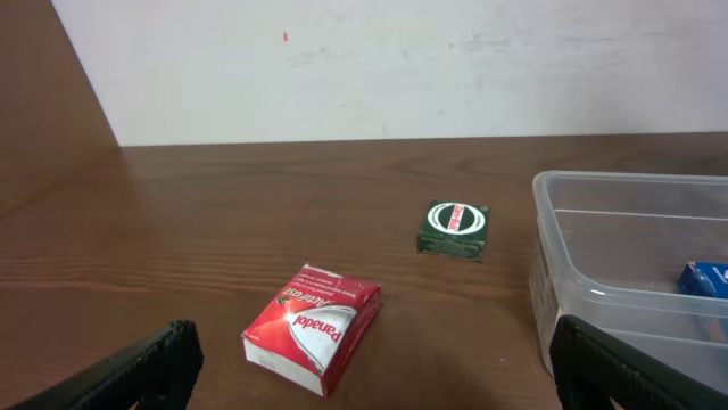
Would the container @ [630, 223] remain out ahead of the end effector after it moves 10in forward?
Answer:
No
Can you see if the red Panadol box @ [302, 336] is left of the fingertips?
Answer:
Yes
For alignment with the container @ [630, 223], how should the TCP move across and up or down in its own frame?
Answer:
Shift 21.9cm right and 7.5cm down.
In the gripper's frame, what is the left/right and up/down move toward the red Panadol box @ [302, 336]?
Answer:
It's 4.4cm left and 11.9cm down.
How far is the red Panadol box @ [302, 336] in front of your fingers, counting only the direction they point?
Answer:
11.6cm along the approach axis.
